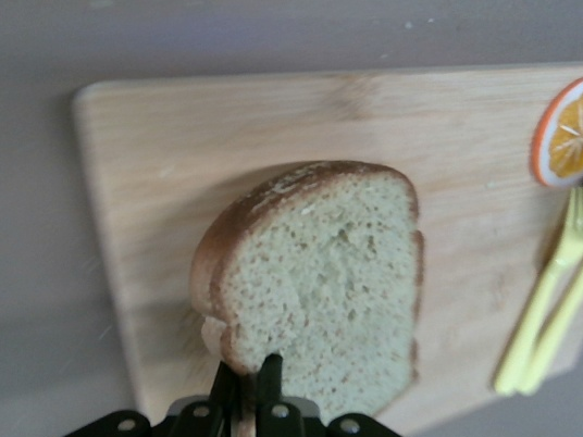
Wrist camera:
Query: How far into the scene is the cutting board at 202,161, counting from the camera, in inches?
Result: Estimated at 6.0in.
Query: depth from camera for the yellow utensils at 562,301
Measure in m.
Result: The depth is 0.292m.
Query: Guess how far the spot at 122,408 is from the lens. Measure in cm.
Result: Looks like 19.8cm.
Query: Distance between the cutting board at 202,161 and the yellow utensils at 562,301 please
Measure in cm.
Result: About 27.1cm apart.
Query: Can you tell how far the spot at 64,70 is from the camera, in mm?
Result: Roughly 135mm.
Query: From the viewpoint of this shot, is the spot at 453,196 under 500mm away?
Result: yes
